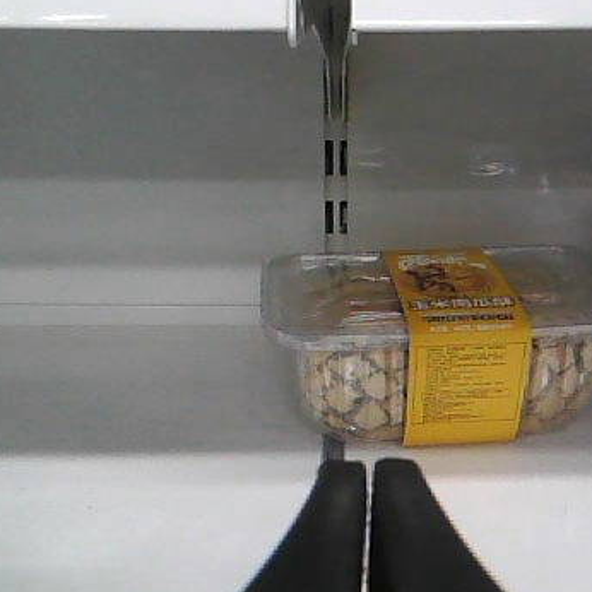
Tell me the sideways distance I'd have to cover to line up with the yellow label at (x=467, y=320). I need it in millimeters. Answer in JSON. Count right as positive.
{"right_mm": 61}

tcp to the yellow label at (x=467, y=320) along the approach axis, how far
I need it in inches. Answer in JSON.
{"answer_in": 14}

